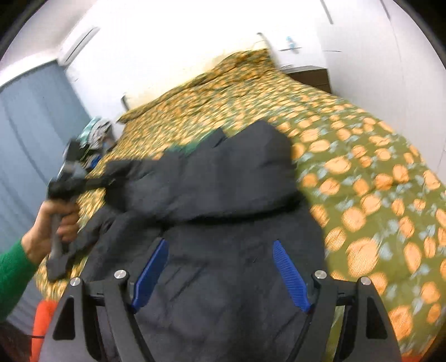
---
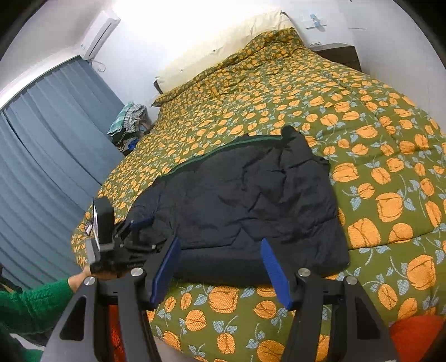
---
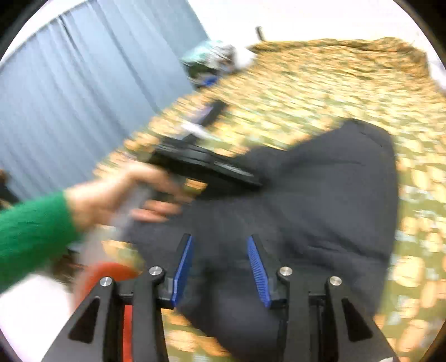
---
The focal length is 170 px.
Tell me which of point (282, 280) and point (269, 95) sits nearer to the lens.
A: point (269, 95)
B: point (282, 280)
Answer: B
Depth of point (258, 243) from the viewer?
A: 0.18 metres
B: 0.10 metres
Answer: B
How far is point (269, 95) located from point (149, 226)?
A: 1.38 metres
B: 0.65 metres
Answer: B
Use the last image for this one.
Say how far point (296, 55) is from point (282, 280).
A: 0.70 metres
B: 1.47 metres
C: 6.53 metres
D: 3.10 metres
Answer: B
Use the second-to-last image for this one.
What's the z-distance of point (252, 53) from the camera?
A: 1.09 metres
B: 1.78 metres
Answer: A
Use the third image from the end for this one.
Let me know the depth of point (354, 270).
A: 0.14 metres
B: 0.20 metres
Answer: A
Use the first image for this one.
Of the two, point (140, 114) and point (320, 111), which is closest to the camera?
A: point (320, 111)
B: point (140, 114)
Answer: A
